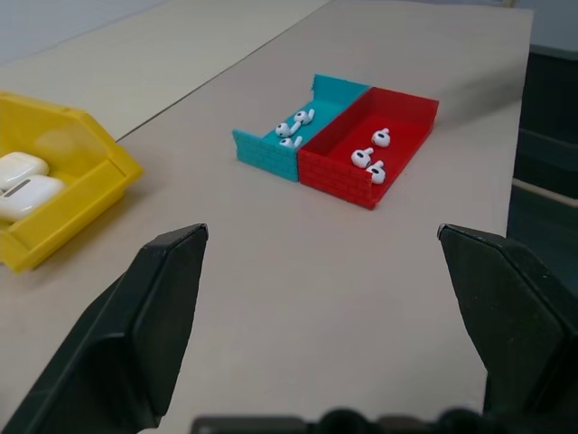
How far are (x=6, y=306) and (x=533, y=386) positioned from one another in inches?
10.92

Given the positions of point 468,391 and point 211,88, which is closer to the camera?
point 468,391

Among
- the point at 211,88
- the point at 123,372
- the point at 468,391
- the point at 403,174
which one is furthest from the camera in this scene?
the point at 211,88

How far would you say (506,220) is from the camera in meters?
0.260

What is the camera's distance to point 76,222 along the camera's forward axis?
0.245m

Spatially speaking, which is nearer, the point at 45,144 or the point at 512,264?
the point at 512,264

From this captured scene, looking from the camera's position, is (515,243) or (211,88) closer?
(515,243)

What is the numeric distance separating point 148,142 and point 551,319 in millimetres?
359

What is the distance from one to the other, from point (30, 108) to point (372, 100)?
12.40 inches

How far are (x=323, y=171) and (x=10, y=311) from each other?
233 millimetres

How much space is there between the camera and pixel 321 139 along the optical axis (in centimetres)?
30.7

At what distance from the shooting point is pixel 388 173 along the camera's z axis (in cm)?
30.4

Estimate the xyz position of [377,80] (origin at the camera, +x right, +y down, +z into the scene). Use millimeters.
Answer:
(109, -171, 434)

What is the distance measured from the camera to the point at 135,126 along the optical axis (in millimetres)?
378

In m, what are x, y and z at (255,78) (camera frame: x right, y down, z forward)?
(-0.043, -0.179, 0.449)

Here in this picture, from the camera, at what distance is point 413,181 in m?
0.294

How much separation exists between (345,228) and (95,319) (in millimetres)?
212

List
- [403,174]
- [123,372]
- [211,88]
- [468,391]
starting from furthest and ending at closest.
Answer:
[211,88], [403,174], [468,391], [123,372]

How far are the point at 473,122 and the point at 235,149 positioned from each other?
24.1cm

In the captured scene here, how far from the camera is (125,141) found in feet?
1.165

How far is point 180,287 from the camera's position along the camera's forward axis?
0.254ft

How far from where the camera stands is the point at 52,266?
24.7 cm

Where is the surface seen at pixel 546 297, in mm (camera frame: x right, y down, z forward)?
(47, 14, 64)
